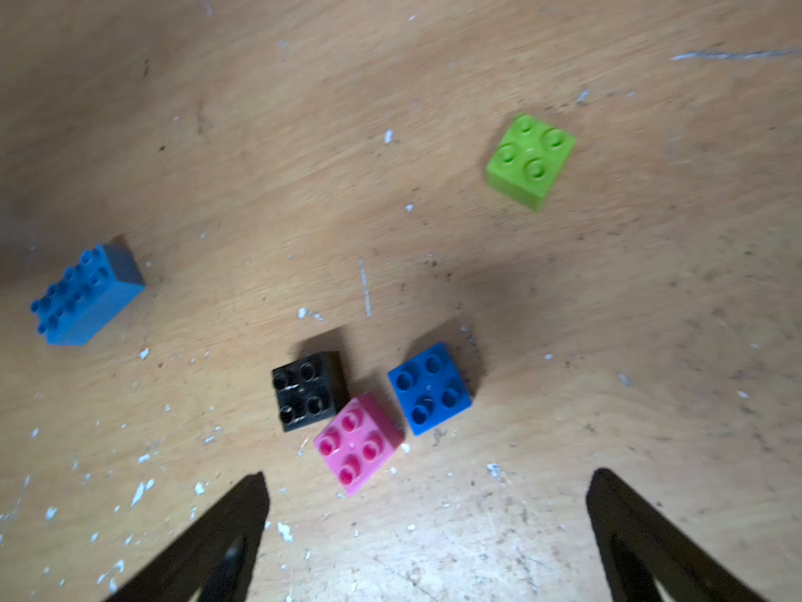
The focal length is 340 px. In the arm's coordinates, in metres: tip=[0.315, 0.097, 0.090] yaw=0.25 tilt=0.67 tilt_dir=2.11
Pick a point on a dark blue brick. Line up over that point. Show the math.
Dark blue brick: pixel (429, 388)
Spot straight below the gripper: (454, 433)
Error right in the picture: about -0.010 m
Error up in the picture: about 0.022 m
Picture right, in the arm's axes = (cos(yaw), sin(yaw)) = (cos(0.25), sin(0.25)) = (0.969, 0.247)
Picture up, in the arm's axes = (-sin(yaw), cos(yaw)) = (-0.247, 0.969)
Move = error right * picture right + error up * picture up = -0.010 * (0.969, 0.247) + 0.022 * (-0.247, 0.969) = (-0.015, 0.019) m
Goal = tip + move = (0.315, 0.097) + (-0.015, 0.019) = (0.300, 0.116) m
Distance to move = sqrt((-0.015)^2 + 0.019^2) = 0.024 m
Lined up to begin with (within 0.02 m)? 0.024 >= 0.02, so no
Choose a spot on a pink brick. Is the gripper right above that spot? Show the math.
Pink brick: pixel (358, 443)
Spot straight below the gripper: (454, 433)
Error right in the picture: about -0.044 m
Error up in the picture: about -0.003 m
Picture right, in the arm's axes = (cos(yaw), sin(yaw)) = (cos(0.25), sin(0.25)) = (0.969, 0.247)
Picture up, in the arm's axes = (-sin(yaw), cos(yaw)) = (-0.247, 0.969)
Move = error right * picture right + error up * picture up = -0.044 * (0.969, 0.247) + (-0.003) * (-0.247, 0.969) = (-0.042, -0.014) m
Goal = tip + move = (0.315, 0.097) + (-0.042, -0.014) = (0.273, 0.083) m
Distance to move = sqrt((-0.042)^2 + (-0.014)^2) = 0.044 m
Lined up (within 0.02 m)? 0.044 >= 0.02, so no
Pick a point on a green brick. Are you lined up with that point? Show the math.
Green brick: pixel (531, 162)
Spot straight below the gripper: (454, 433)
Error right in the picture: about 0.040 m
Error up in the picture: about 0.121 m
Picture right, in the arm's axes = (cos(yaw), sin(yaw)) = (cos(0.25), sin(0.25)) = (0.969, 0.247)
Picture up, in the arm's axes = (-sin(yaw), cos(yaw)) = (-0.247, 0.969)
Move = error right * picture right + error up * picture up = 0.040 * (0.969, 0.247) + 0.121 * (-0.247, 0.969) = (0.009, 0.127) m
Goal = tip + move = (0.315, 0.097) + (0.009, 0.127) = (0.324, 0.224) m
Distance to move = sqrt(0.009^2 + 0.127^2) = 0.127 m
Lined up (within 0.02 m)? 0.127 >= 0.02, so no
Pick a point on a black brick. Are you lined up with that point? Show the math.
Black brick: pixel (308, 390)
Spot straight below the gripper: (454, 433)
Error right in the picture: about -0.074 m
Error up in the picture: about 0.019 m
Picture right, in the arm's axes = (cos(yaw), sin(yaw)) = (cos(0.25), sin(0.25)) = (0.969, 0.247)
Picture up, in the arm's axes = (-sin(yaw), cos(yaw)) = (-0.247, 0.969)
Move = error right * picture right + error up * picture up = -0.074 * (0.969, 0.247) + 0.019 * (-0.247, 0.969) = (-0.076, 0.000) m
Goal = tip + move = (0.315, 0.097) + (-0.076, 0.000) = (0.239, 0.097) m
Distance to move = sqrt((-0.076)^2 + 0.000^2) = 0.076 m
Lined up (within 0.02 m)? 0.076 >= 0.02, so no
